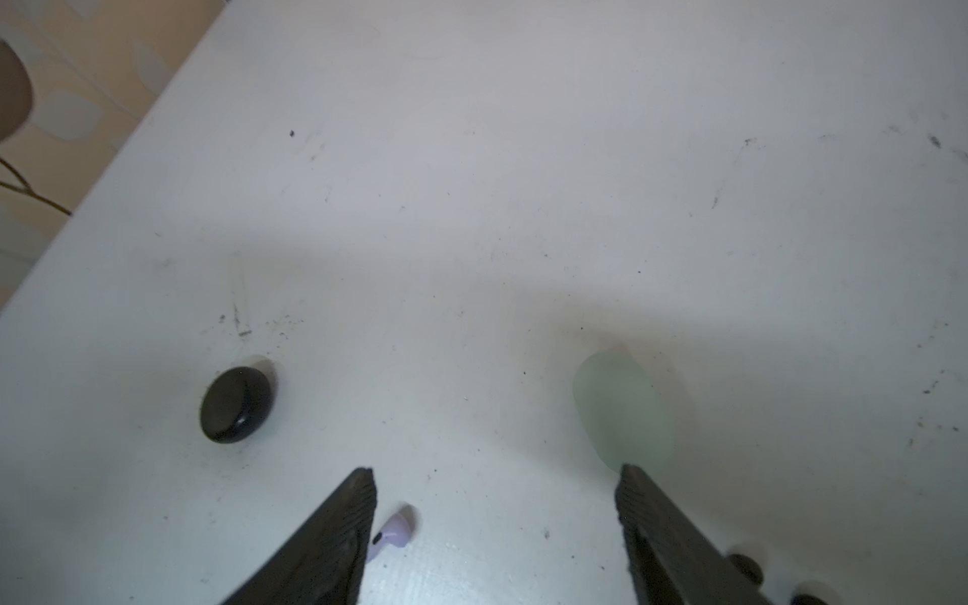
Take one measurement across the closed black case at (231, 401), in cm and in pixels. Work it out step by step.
Real size ≈ 4.8 cm
Edge pixels: (212, 382), (258, 427)
Apparent size = √((258 - 212)² + (427 - 382)²) = 64 px
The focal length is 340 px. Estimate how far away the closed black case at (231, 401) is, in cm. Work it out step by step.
Depth = focal length · real size / apparent size = 340 · 4.8 / 64 = 25.5 cm
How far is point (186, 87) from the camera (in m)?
0.447
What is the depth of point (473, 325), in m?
0.233
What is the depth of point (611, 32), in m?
0.303
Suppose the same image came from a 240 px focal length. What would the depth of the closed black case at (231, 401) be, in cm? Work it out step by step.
Depth = focal length · real size / apparent size = 240 · 4.8 / 64 = 18.0 cm
